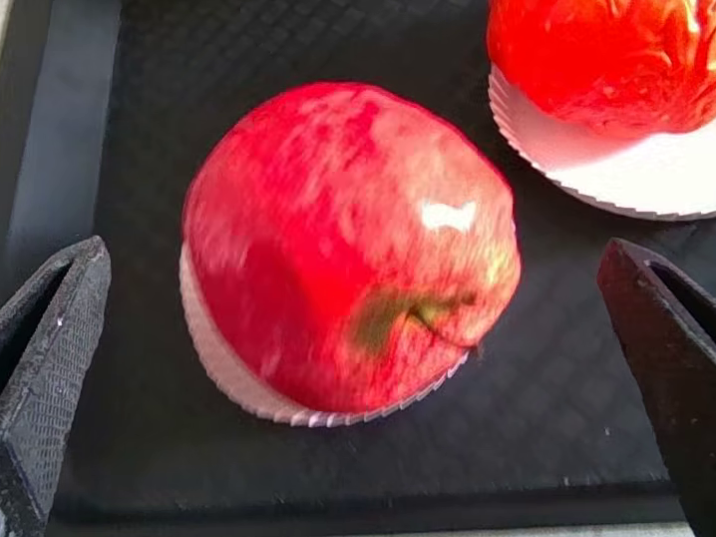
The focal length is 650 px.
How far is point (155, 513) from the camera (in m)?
0.206
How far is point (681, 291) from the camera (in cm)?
9.9
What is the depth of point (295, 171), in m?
0.138
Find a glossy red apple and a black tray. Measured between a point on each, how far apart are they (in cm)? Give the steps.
Glossy red apple: pixel (322, 217), depth ≈ 13.4 cm
Black tray: pixel (282, 475), depth ≈ 19.7 cm
Offset in the image plane ≈ 7.3 cm
Depth offset = 19.7 - 13.4 = 6.3 cm
Total distance = √(offset in the image plane² + depth offset²) = √(7.3² + 6.3²) = 9.6 cm
